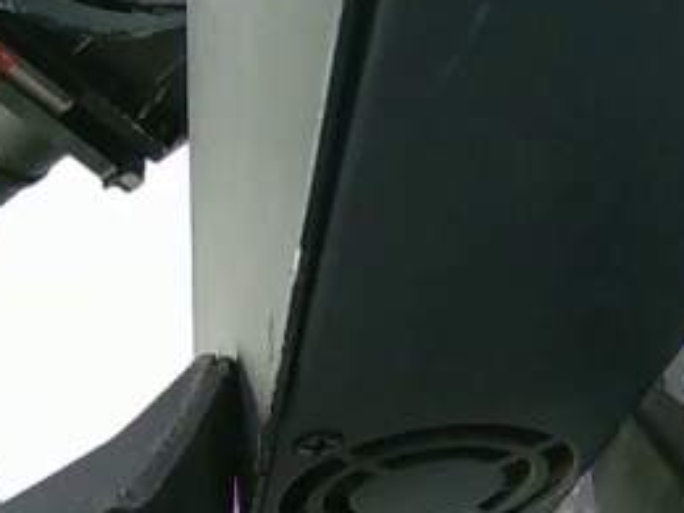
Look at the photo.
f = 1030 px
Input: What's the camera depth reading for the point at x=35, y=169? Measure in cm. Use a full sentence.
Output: Looking through the camera, the point at x=35, y=169 is about 46.8cm away.
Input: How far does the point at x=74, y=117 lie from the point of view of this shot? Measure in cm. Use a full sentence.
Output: From where the picture was taken, the point at x=74, y=117 is about 45.5cm away.
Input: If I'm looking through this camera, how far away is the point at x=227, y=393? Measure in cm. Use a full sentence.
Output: The estimated depth of the point at x=227, y=393 from the camera is 12.6cm.
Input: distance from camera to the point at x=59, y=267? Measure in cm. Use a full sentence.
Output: The estimated depth of the point at x=59, y=267 from the camera is 99.7cm.
